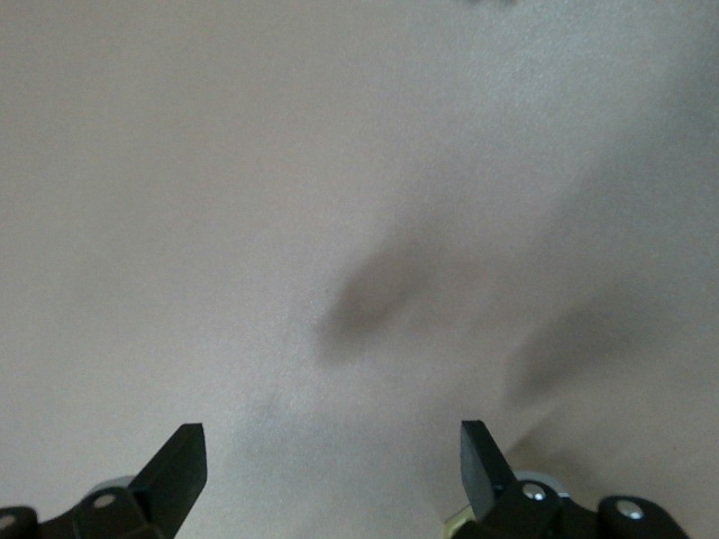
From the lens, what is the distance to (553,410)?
16.5 centimetres

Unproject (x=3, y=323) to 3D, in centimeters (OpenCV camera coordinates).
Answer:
(-20.8, 3.1, 25.0)

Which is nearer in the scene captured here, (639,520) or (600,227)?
(639,520)

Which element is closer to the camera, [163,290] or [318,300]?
[318,300]

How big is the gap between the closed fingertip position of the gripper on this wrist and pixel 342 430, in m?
0.03

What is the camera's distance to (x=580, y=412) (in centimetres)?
16.2

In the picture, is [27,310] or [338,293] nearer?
[338,293]

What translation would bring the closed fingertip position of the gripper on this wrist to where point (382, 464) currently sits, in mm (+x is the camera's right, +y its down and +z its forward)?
(20, 25, 27)

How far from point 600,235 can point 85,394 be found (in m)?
0.27

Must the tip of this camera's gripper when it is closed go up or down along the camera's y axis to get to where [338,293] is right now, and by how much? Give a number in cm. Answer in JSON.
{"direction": "up", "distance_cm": 5.0}

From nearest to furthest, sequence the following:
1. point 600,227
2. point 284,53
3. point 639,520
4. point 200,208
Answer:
point 639,520, point 600,227, point 284,53, point 200,208

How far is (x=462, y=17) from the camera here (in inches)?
5.88

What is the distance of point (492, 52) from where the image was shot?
0.15 meters

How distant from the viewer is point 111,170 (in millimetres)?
206

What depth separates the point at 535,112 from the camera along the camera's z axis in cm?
14.8

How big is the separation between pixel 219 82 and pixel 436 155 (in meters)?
0.10

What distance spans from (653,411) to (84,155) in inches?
10.55

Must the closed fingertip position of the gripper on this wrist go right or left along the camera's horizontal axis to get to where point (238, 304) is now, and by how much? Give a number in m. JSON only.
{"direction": "left", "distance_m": 0.046}

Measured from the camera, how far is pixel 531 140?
15.0cm

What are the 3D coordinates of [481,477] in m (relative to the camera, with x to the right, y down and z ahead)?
(0.034, 0.059, 0.123)

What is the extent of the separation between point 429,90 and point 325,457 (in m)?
0.16

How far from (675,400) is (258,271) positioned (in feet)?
0.55

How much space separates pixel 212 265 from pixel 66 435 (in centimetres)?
15.2

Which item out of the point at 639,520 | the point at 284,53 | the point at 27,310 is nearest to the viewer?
the point at 639,520

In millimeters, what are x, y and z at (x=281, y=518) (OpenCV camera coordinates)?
(-40, 122, 214)

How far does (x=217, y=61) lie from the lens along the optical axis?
0.590ft

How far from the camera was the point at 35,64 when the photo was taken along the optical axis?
0.684 ft
